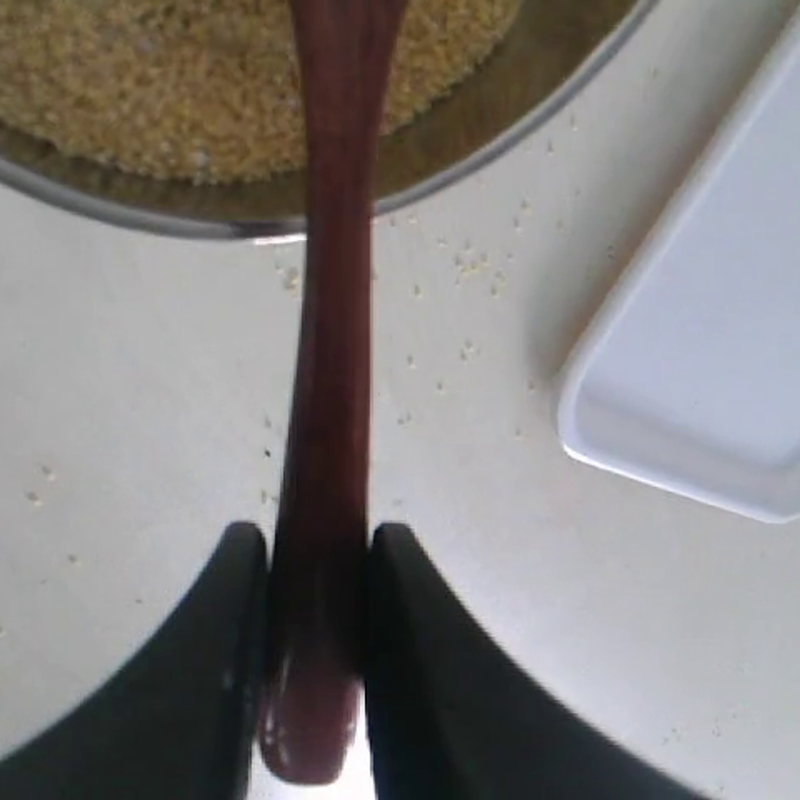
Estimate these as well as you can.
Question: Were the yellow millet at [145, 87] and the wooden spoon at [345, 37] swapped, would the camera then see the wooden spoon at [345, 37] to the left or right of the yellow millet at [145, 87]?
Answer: left

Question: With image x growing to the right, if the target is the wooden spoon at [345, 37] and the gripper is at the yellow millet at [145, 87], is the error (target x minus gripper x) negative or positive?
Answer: positive

